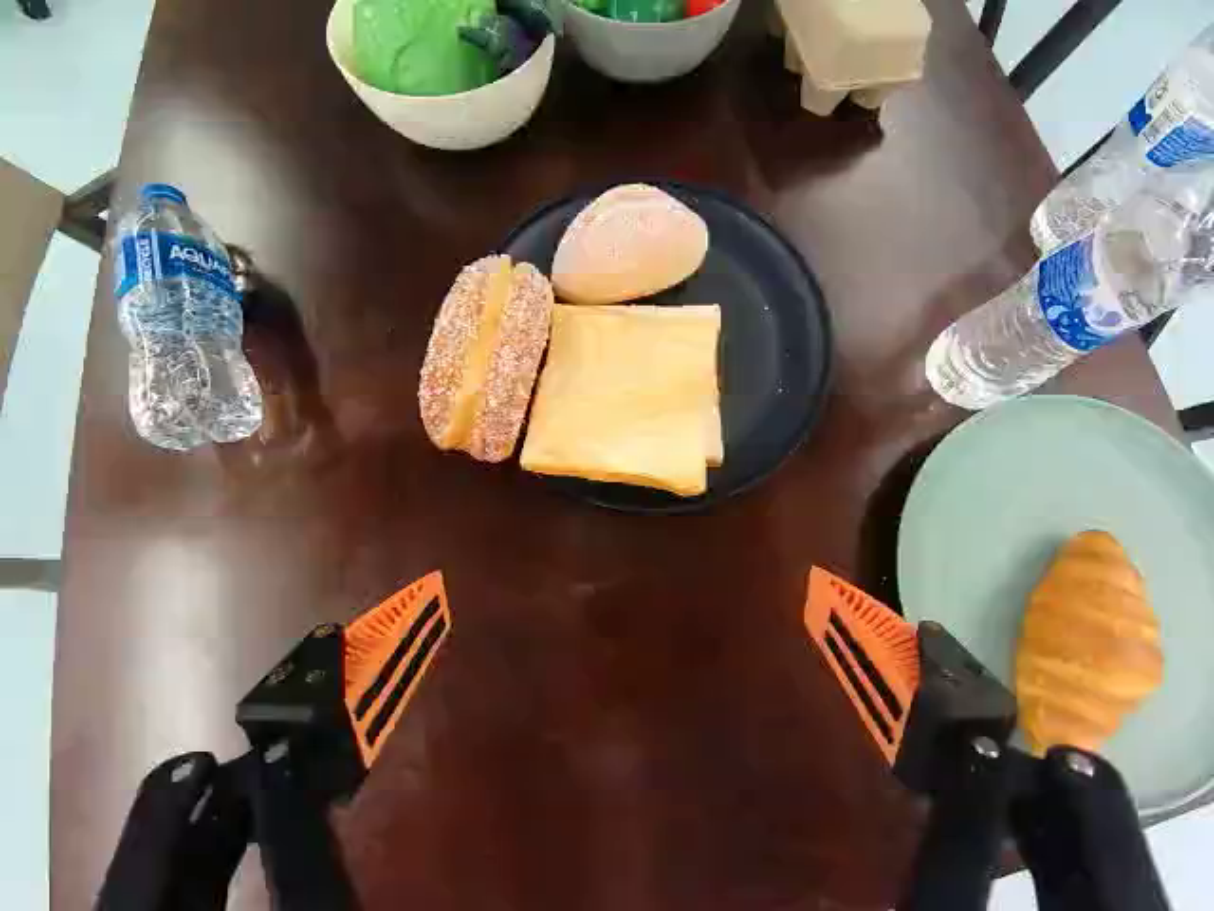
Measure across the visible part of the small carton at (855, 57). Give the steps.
Actual span ≈ 11.1 cm
Edges: (784, 57), (924, 57)
Apparent span = 924 − 784 = 140 px
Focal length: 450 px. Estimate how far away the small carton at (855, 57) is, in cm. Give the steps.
Depth = focal length × actual span ÷ apparent span = 450 × 11.1 ÷ 140 = 35.7 cm
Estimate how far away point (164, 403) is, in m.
0.252
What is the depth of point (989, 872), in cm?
7.8
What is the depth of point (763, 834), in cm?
25.3
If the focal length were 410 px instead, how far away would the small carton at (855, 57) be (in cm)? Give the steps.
Depth = focal length × actual span ÷ apparent span = 410 × 11.1 ÷ 140 = 32.5 cm
